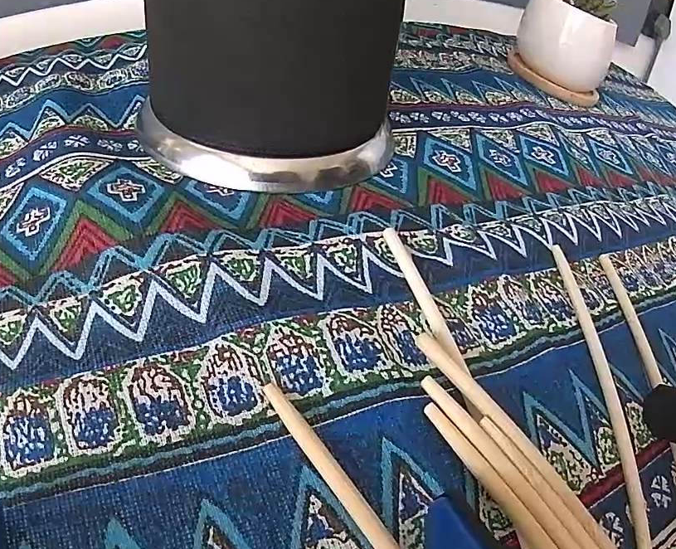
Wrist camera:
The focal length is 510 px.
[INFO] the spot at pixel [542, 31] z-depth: 340 millimetres
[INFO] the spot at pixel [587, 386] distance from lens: 157 millimetres
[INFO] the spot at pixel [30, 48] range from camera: 356 millimetres
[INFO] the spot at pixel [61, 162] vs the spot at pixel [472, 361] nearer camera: the spot at pixel [472, 361]
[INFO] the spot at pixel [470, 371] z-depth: 149 millimetres
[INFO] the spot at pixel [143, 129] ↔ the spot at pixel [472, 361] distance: 163 millimetres
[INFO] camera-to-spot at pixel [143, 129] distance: 208 millimetres
